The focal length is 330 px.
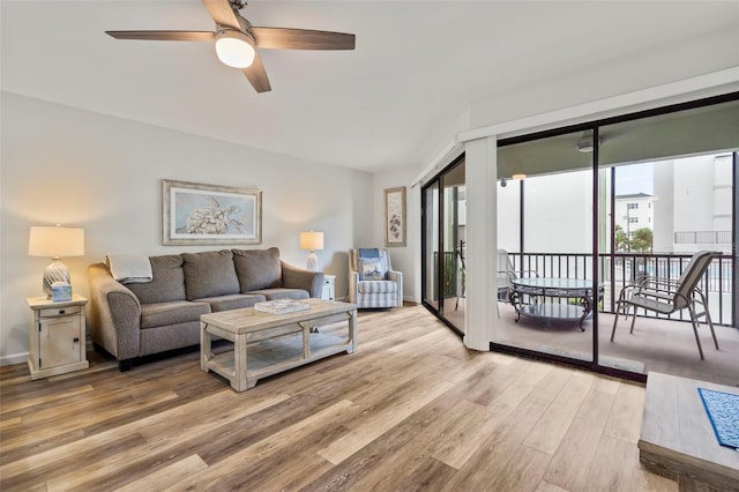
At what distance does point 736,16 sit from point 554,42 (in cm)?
101

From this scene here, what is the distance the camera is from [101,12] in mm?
1965

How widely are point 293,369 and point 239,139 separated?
3052 mm

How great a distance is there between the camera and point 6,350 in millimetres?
2939

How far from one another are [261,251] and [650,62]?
4.36m

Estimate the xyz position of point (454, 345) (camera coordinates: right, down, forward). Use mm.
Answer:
(883, 1039, 3396)

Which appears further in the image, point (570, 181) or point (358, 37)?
point (570, 181)

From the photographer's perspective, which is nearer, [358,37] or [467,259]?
[358,37]

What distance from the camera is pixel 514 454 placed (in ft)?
5.49

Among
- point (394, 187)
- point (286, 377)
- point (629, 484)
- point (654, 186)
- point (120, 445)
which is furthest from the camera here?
point (394, 187)

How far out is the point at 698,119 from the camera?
2.65m

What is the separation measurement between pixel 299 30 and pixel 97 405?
271cm

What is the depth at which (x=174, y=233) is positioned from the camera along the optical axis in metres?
3.94

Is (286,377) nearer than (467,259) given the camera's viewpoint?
Yes

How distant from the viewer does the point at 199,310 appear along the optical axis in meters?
3.21

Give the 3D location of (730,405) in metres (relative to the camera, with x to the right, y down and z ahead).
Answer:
(1.95, 0.86, 1.76)

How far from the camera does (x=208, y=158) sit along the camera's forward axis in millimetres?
4219

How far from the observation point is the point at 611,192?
3.25 metres

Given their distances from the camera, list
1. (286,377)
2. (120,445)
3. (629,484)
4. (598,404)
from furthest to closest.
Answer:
(286,377) > (598,404) > (120,445) > (629,484)

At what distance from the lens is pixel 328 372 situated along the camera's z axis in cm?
274

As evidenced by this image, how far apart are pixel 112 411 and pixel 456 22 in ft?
10.9

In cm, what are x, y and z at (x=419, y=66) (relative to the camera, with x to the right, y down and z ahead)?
(39, -140, 255)

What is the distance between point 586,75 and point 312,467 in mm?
3333
